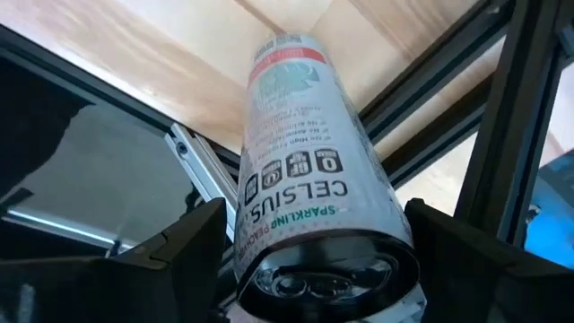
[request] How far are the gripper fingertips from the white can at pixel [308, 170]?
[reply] roughly 3.0cm
